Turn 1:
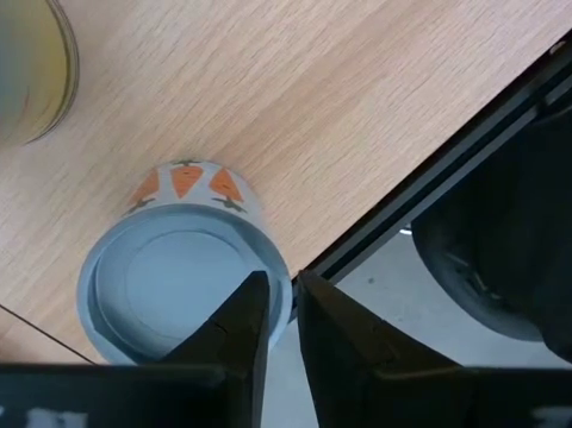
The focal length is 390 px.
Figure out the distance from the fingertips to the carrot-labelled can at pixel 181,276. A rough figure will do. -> about 3 cm
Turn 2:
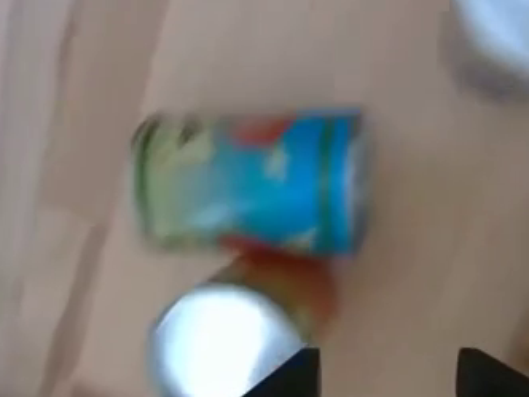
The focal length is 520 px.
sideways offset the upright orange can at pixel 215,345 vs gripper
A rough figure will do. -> 6 cm to the left
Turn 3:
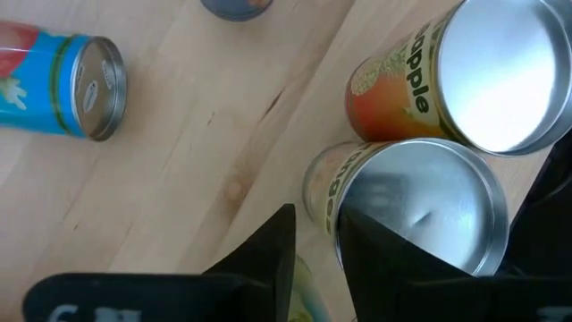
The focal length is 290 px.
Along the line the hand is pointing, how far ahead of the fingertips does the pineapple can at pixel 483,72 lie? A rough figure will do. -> about 2 cm
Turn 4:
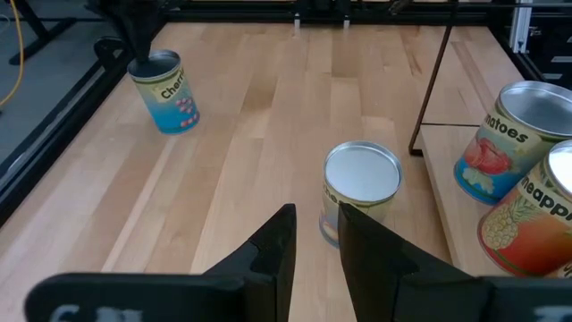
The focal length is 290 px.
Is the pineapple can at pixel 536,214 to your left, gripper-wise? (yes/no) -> no
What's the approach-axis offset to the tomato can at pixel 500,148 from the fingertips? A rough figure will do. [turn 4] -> about 14 cm
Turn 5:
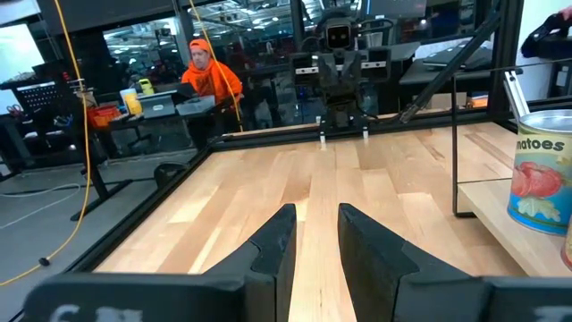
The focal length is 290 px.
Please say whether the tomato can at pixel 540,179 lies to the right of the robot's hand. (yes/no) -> yes
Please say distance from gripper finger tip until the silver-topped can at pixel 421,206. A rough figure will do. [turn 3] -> about 4 cm
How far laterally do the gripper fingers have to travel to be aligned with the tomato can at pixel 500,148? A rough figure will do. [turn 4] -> 17 cm to the right
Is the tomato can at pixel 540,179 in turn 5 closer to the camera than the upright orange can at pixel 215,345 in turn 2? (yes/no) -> no
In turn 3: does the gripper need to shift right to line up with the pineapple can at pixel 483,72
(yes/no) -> yes
